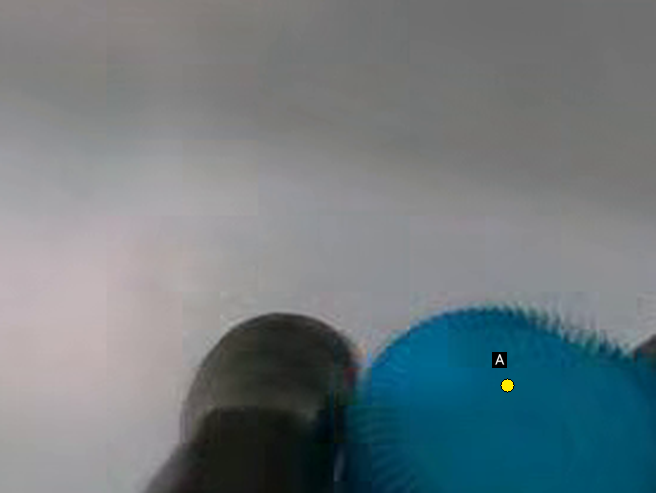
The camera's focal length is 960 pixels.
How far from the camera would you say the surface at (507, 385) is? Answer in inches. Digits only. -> 3
